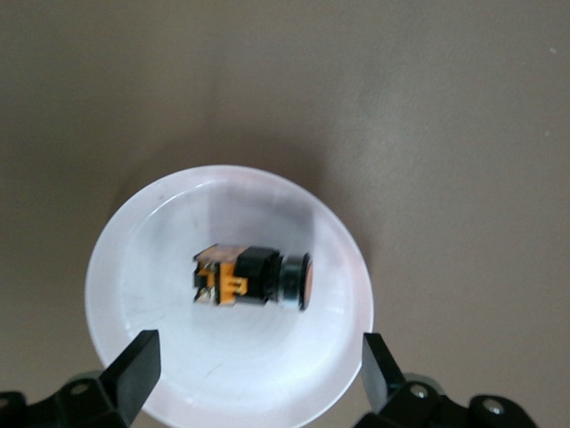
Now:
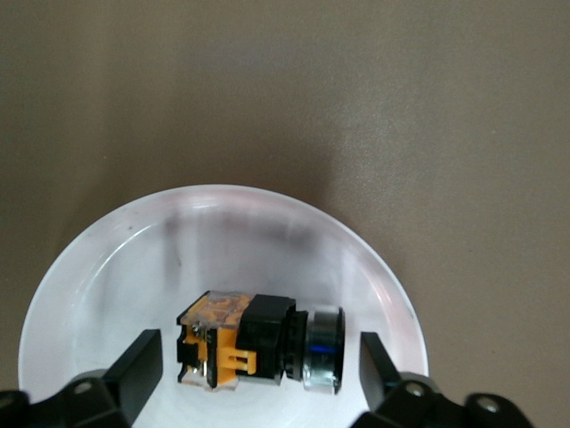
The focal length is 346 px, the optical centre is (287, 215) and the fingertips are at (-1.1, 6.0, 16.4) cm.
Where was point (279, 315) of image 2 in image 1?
[263, 256]
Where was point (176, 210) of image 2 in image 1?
[194, 185]
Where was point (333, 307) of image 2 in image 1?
[302, 252]
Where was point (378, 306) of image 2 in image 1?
[338, 256]
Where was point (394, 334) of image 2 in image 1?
[350, 278]
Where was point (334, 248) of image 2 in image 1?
[307, 213]
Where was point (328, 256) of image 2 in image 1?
[304, 220]
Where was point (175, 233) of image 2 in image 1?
[193, 201]
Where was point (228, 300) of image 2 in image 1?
[230, 249]
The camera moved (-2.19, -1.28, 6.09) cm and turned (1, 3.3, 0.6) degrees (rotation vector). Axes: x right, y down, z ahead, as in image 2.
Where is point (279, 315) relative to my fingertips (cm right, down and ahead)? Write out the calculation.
Match in image 1: (263, 256)
Lens distortion: small
With the camera's turn undone = (263, 256) rotated by (-1, -3.3, -0.6) degrees = (243, 263)
Disparity in y = 263 - 315 = -52 px
Pixels from centre = 263 - 215 = 48 px
Depth = (focal length * move down - pixels from centre * move ahead) / disparity = (346 * (-1.28) - 48 * 6.09) / (-52) = (-442.88 - 292.32) / (-52) = -735.2 / (-52) = 14.1 cm
Right of the camera = (x - centre x) * depth / focal length = (279 - 287) * 14.1 / 346 = -0.3 cm
Down from the camera = (y - centre y) * depth / focal length = (315 - 215) * 14.1 / 346 = 4.1 cm
From the fingertips = (right, down, depth) - fingertips = (-0.3, 4.1, 14.1) - (-1.1, 6.0, 16.4) = (0.8, -1.9, -2.3) cm
If I closed now, would that point be between the fingertips? no
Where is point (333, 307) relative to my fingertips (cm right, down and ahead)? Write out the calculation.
Match in image 1: (302, 252)
Lens distortion: small
With the camera's turn undone = (302, 252) rotated by (-1, -3.3, -0.6) degrees = (282, 258)
Disparity in x = 282 - 333 = -51 px
Pixels from centre = 282 - 287 = -5 px
Depth = (focal length * move right - pixels from centre * move ahead) / disparity = (346 * (-2.19) - (-5) * 6.09) / (-51) = (-757.74 - (-30.45)) / (-51) = -727.29 / (-51) = 14.3 cm
Right of the camera = (x - centre x) * depth / focal length = (333 - 287) * 14.3 / 346 = 1.9 cm
Down from the camera = (y - centre y) * depth / focal length = (307 - 215) * 14.3 / 346 = 3.8 cm
From the fingertips = (right, down, depth) - fingertips = (1.9, 3.8, 14.3) - (-1.1, 6.0, 16.4) = (3.0, -2.2, -2.1) cm
If I closed now, would that point be between the fingertips? no
